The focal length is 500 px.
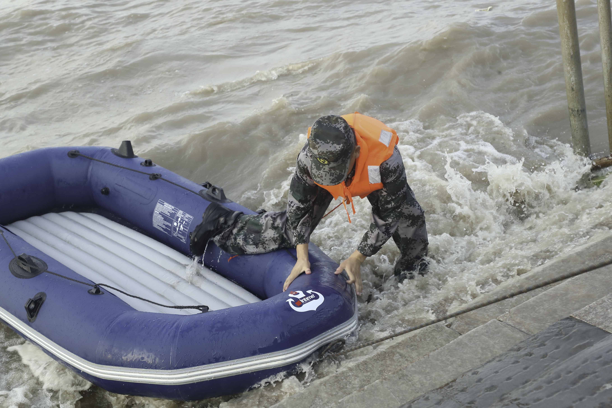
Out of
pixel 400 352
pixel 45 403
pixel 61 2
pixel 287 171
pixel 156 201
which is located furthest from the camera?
pixel 61 2

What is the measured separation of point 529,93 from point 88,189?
4.62 m

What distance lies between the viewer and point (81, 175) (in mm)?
3703

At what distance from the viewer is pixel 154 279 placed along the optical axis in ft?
10.0

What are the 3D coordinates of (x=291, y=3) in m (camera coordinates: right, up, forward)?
(-0.26, 3.61, 9.05)

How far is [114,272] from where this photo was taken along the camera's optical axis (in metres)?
3.11

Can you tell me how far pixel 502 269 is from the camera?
288 centimetres

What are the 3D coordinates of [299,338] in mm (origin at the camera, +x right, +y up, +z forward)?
(-32, -628, 2336)

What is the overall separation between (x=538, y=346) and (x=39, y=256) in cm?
262

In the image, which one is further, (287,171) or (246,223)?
(287,171)

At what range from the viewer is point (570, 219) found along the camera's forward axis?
10.9 ft

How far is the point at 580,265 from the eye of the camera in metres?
2.46

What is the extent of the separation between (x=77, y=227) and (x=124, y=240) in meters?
0.44

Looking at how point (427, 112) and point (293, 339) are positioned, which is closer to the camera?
point (293, 339)

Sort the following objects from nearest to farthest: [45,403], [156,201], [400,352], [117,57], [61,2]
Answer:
[400,352]
[45,403]
[156,201]
[117,57]
[61,2]

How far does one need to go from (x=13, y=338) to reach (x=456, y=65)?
5356mm

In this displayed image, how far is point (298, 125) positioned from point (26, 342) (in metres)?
3.52

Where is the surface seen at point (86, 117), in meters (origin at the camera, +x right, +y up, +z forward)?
(-2.78, 1.10, 6.34)

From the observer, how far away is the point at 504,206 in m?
3.87

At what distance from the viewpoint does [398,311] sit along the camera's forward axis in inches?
109

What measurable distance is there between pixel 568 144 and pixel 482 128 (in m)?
0.79

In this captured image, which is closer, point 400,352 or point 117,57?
point 400,352

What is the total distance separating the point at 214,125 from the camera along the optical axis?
5.67 m
